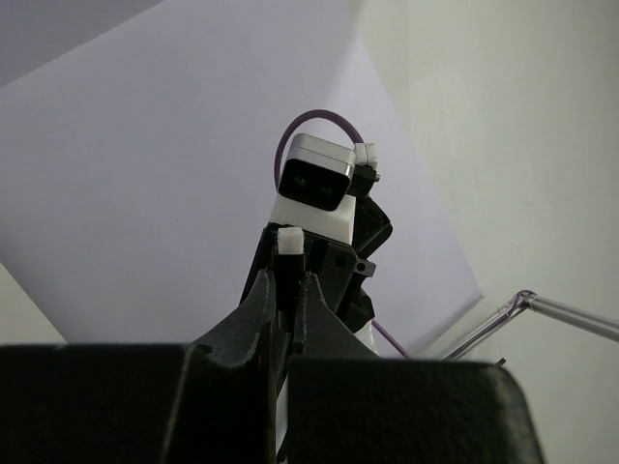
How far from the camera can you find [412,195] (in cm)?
96.0

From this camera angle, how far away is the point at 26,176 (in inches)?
28.77

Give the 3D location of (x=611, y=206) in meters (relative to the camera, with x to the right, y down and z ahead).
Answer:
(0.976, -0.090, 1.204)

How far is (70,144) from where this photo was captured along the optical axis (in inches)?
29.29

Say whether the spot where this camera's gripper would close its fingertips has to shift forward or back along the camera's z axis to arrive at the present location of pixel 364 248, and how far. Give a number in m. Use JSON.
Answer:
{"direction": "forward", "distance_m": 0.195}

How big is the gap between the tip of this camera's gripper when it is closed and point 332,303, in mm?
92

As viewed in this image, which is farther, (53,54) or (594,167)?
(594,167)

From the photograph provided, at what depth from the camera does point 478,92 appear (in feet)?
3.400

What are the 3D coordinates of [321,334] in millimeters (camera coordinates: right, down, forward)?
(3, 22, 84)

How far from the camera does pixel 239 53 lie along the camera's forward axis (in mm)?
810

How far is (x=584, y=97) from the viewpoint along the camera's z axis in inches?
44.83

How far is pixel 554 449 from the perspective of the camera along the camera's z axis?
1.230m

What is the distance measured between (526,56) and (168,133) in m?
1.004

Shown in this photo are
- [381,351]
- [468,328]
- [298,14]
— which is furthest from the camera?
[468,328]

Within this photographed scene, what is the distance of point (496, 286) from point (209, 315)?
81.4cm

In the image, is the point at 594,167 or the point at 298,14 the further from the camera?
the point at 594,167

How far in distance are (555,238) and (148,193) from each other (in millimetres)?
1158

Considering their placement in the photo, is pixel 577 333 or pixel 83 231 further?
pixel 577 333

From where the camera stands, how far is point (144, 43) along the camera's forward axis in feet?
2.494

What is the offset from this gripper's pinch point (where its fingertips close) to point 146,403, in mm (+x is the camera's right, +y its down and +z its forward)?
(-7, -4, -118)

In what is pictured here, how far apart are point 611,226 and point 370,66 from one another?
967 millimetres

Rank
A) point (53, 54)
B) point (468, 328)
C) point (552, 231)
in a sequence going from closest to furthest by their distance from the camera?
point (53, 54)
point (468, 328)
point (552, 231)

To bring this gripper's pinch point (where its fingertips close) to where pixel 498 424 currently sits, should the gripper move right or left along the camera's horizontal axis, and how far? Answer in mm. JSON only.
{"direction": "right", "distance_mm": 21}

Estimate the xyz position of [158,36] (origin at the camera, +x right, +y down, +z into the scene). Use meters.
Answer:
(-0.306, -0.405, 0.765)

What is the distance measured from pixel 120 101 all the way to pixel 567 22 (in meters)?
1.242

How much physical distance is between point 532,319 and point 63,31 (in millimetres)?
1385

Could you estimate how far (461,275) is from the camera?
1029 mm
